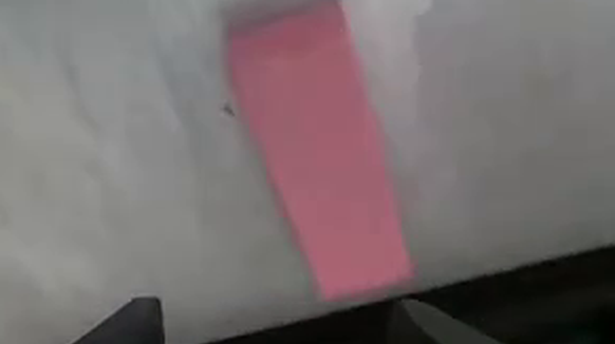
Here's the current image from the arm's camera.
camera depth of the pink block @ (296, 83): 16.0 cm
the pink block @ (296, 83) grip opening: 2.9 cm
